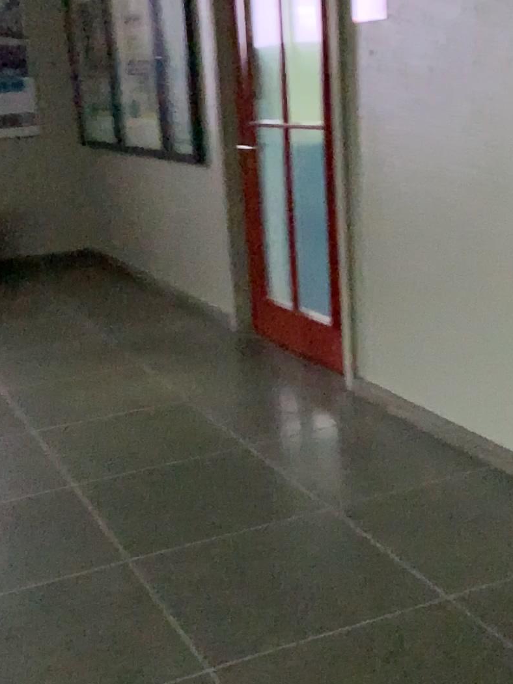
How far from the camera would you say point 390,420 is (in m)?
4.06

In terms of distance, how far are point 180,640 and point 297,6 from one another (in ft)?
9.68

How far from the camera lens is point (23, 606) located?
2.85 metres

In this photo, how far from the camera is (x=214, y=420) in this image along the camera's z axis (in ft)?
13.8

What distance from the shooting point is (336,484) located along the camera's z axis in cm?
350

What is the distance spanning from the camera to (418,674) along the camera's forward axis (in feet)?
7.85

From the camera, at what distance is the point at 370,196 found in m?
4.12

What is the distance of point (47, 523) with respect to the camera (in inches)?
133

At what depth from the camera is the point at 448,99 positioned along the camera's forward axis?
3.51 meters

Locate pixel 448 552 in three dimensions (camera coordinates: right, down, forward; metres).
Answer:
(0.56, 0.61, 2.98)

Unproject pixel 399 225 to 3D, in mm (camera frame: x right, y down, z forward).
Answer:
(542, -438, 3932)

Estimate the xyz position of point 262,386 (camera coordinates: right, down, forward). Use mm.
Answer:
(29, 203, 4625)

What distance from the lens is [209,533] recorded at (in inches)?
127
